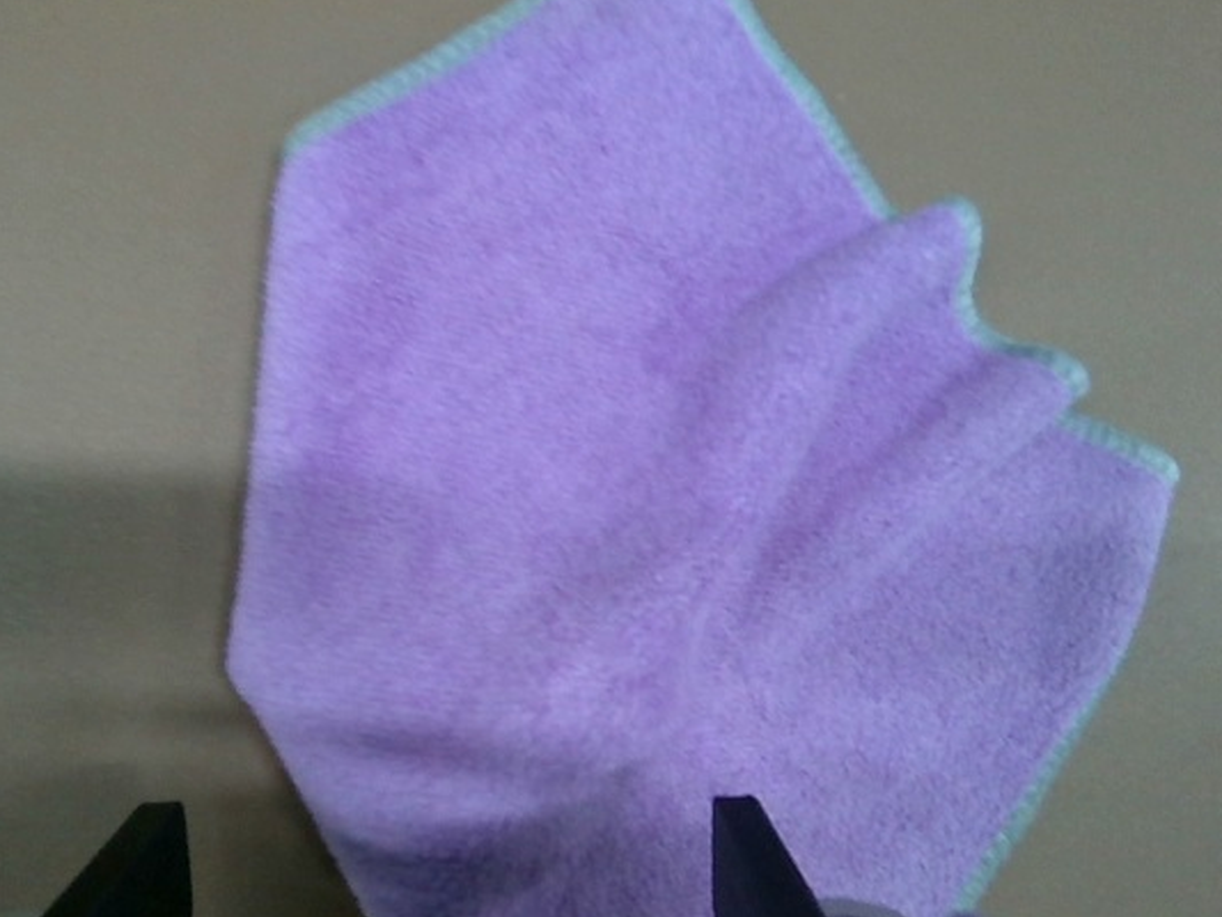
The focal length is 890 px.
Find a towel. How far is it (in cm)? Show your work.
Pixel: (666, 498)
Endpoints: (393, 73), (900, 909)
Size in the image = sqrt((900 - 393)^2 + (909 - 73)^2) = 978 px
Physical size: about 20.3 cm
Depth = focal length * physical size / size in the image = 890 * 20.3 / 978 = 18.5 cm
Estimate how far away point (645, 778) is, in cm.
17.6
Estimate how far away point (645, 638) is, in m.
0.176
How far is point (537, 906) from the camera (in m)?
0.167
